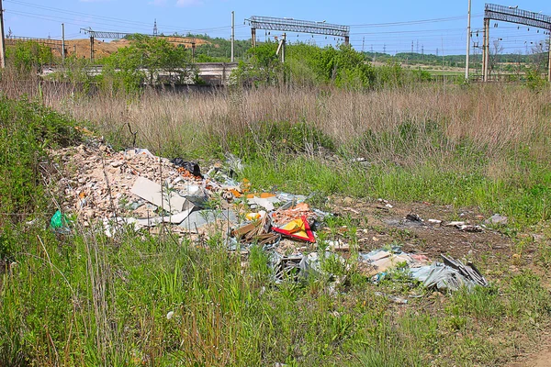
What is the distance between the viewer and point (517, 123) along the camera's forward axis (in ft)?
33.0

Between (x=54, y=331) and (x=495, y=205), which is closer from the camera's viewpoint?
(x=54, y=331)

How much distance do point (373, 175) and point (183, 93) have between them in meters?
8.17

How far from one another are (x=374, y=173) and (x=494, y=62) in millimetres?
35765

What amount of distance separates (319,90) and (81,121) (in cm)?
575

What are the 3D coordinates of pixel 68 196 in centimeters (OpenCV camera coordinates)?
(-251, 16, 642)

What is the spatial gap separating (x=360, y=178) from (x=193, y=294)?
497cm

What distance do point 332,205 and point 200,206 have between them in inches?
71.8

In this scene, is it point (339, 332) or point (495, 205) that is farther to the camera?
point (495, 205)

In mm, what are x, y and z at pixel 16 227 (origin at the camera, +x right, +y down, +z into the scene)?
(-2308, 389, 4727)

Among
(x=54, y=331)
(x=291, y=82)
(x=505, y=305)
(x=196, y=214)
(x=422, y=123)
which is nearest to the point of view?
(x=54, y=331)

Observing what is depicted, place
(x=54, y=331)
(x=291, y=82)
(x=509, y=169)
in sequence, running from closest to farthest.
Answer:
1. (x=54, y=331)
2. (x=509, y=169)
3. (x=291, y=82)

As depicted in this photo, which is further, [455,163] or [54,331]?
[455,163]

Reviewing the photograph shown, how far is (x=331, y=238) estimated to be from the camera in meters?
5.55

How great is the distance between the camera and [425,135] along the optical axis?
9.55 meters

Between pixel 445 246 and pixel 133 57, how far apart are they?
15606mm

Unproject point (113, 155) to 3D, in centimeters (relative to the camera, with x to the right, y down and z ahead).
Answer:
(-243, -42, 793)

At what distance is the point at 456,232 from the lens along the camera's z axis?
20.0 feet

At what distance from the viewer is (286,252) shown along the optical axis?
5.00 metres

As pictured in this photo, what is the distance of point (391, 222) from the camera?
6.41m

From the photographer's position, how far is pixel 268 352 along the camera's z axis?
10.7ft

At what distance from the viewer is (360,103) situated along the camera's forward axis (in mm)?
10617

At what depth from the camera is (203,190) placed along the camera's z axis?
6.93m
